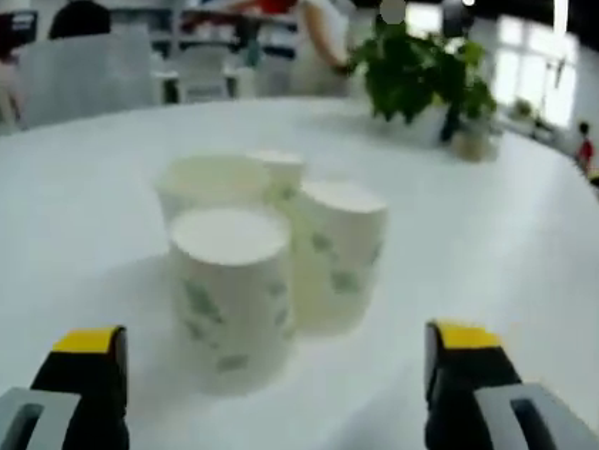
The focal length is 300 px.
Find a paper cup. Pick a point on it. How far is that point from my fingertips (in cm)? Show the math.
Where the fingertips would meet: pixel (259, 316), depth ≈ 12.4 cm
Paper cup: pixel (229, 251), depth ≈ 11.7 cm
Forward = object depth − fingertip depth = 11.7 − 12.4 = -0.7 cm
Right of the fingertips ≈ -1.1 cm
Down from the fingertips ≈ -3.0 cm
Distance = √(forward² + right² + down²) = √((-0.7)² + (-1.1)² + (-3.0)²) = 3.3 cm
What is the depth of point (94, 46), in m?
0.722
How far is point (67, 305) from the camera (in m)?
0.173
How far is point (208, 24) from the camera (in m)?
4.589
